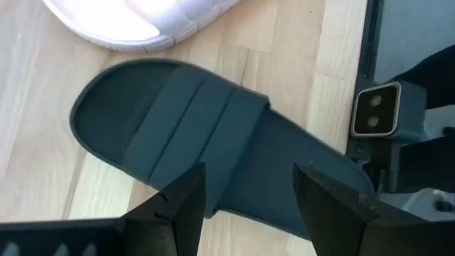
whats the distance to the matte black slide seen at x=163, y=117 from the gripper fingers
In cm, please. Tell me briefly. Answer: It's 7.7 centimeters.
